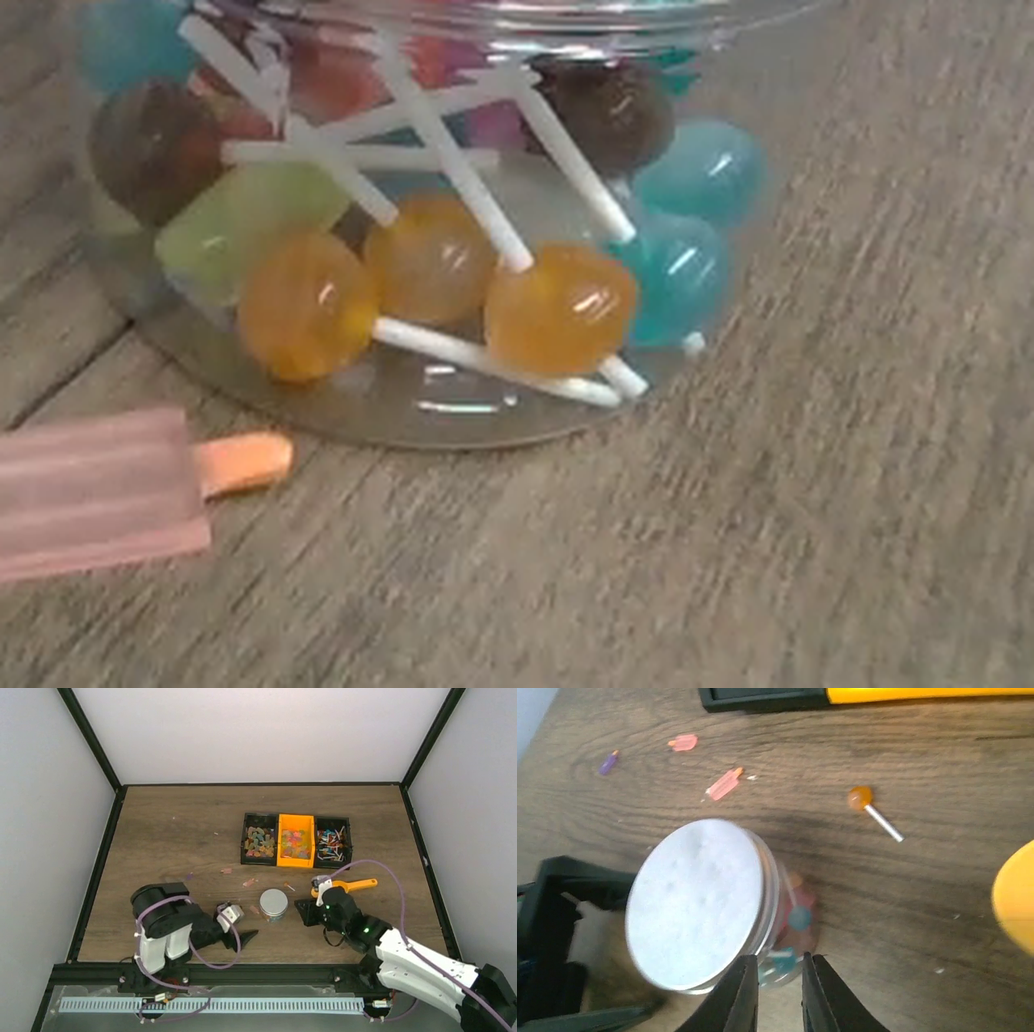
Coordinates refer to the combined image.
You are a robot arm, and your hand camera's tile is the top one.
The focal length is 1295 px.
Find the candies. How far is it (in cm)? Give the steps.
Location: (366, 304)
Endpoints: (259, 261), (357, 358)
Span in pixels = √((357 - 259)² + (358 - 261)²) = 138 px
Physical span ≈ 1.4 cm
Depth = focal length × physical span / span in pixels = 1295 × 1.4 / 138 = 13.1 cm
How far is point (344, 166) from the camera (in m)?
0.112
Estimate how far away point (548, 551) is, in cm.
13.3
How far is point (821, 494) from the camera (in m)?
0.142
